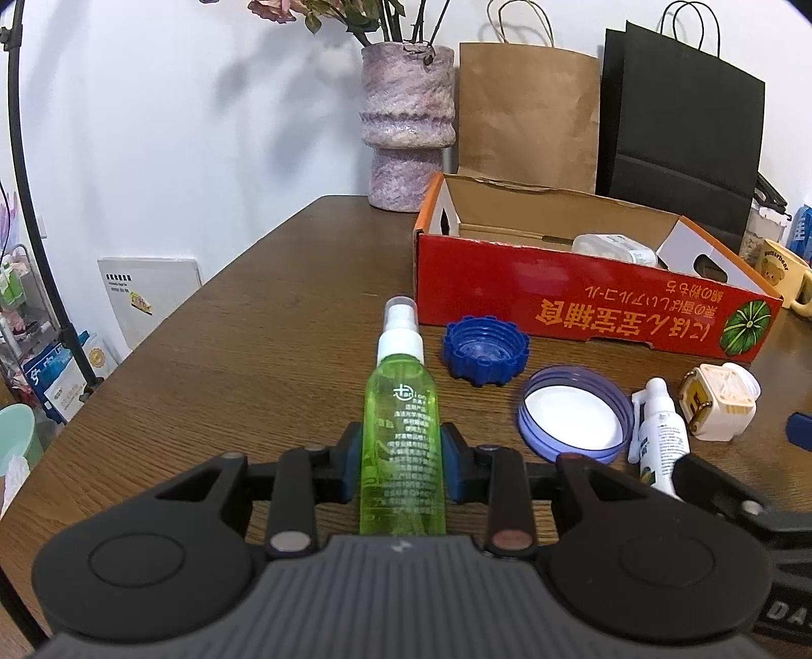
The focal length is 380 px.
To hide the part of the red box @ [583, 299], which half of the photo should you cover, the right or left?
right
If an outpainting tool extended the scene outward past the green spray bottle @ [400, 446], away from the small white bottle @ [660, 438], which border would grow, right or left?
left
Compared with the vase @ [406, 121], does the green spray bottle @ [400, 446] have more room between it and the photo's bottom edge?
no
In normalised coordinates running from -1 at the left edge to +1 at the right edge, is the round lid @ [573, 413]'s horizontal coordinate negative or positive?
positive
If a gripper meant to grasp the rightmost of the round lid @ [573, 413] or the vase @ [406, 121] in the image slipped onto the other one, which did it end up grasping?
the vase
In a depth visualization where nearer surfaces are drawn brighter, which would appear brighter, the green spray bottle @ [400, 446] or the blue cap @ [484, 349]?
the green spray bottle
